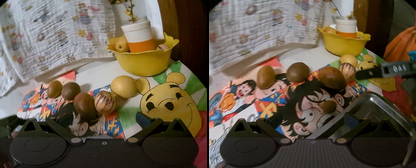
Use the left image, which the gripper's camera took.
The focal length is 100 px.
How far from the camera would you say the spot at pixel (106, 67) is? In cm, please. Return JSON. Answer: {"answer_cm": 37.0}
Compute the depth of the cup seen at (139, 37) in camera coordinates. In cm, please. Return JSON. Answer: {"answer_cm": 20.2}
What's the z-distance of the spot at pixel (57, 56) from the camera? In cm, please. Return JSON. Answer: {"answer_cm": 32.8}
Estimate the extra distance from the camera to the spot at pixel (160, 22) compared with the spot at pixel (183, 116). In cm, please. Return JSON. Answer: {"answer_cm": 10.1}
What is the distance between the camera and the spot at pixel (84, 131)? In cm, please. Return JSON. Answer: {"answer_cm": 20.1}
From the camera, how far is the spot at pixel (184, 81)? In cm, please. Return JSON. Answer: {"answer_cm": 19.6}
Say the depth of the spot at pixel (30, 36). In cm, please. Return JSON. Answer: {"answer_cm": 24.8}
